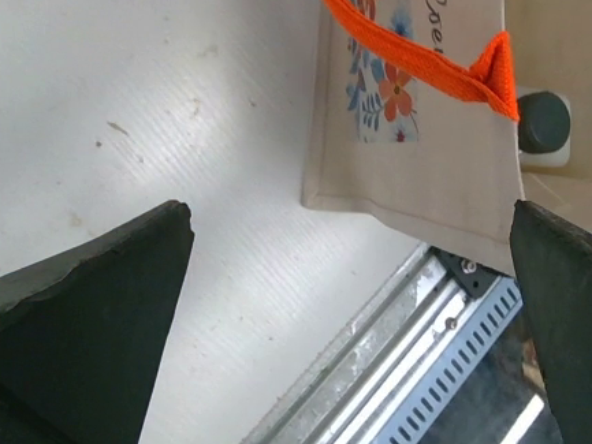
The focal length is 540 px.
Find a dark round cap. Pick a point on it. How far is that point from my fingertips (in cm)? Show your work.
Where the fingertips would meet: at (352, 211), depth ~ 14.9 cm
Dark round cap: at (544, 126), depth ~ 29.6 cm
Forward = object depth - fingertip depth = 29.6 - 14.9 = 14.7 cm
Right of the fingertips ~ 10.7 cm
Down from the fingertips ~ -2.9 cm
Distance = sqrt(forward**2 + right**2 + down**2) = sqrt(14.7**2 + 10.7**2 + (-2.9)**2) = 18.4 cm
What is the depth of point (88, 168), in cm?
35.9
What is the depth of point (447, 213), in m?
0.265
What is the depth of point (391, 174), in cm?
32.9
